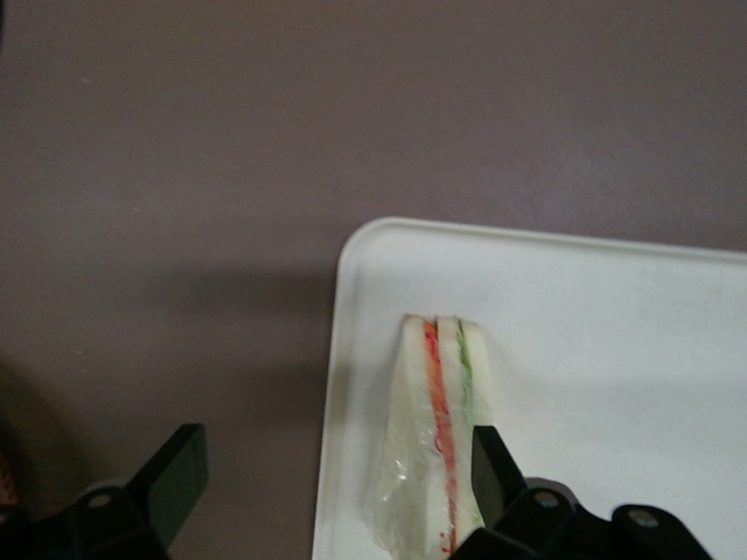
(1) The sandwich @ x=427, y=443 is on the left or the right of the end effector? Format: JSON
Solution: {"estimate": "right"}
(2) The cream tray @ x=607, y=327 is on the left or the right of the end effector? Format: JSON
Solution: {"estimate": "right"}
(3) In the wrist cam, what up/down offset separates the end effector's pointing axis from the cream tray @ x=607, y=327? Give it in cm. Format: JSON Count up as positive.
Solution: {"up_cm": 0.7}
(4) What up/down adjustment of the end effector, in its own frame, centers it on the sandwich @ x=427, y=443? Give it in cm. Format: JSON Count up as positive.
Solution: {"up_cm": -4.9}
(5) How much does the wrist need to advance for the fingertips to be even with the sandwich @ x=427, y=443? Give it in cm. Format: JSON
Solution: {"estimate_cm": 8.0}
